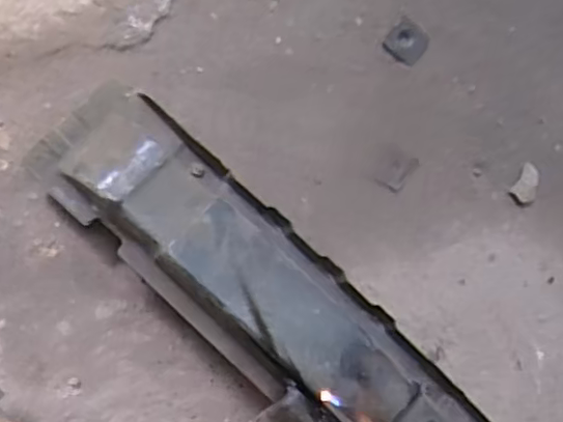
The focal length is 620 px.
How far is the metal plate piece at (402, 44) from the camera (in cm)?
57.2
